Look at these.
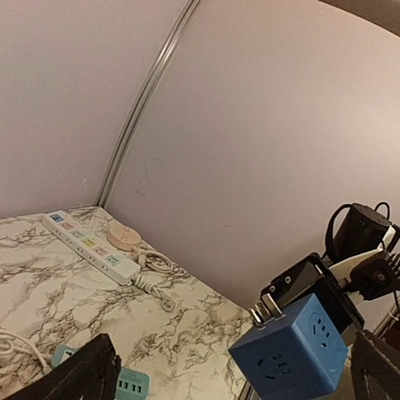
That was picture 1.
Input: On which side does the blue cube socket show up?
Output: right
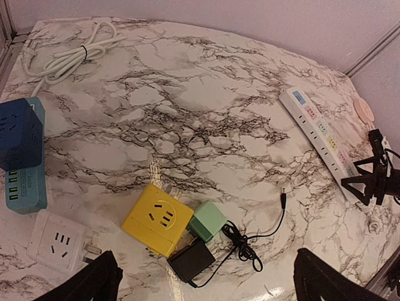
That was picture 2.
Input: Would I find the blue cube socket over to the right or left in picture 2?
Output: left
